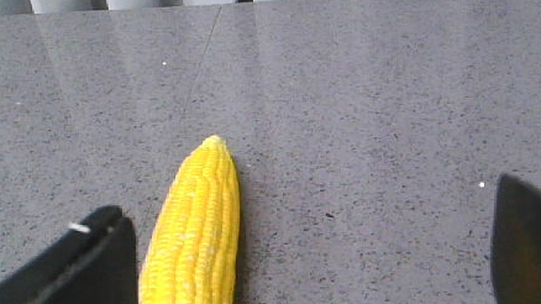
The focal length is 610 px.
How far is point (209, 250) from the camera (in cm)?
32.0
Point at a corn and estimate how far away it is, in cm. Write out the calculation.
Pixel: (188, 277)
Endpoints: (147, 256), (234, 270)
Size in the image = sqrt((234 - 147)^2 + (270 - 256)^2) = 88 px
Physical size: about 4.6 cm
Distance from the camera = focal length * physical size / size in the image = 610 * 4.6 / 88 = 31.9 cm
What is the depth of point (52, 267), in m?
0.089
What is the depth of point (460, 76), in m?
0.533
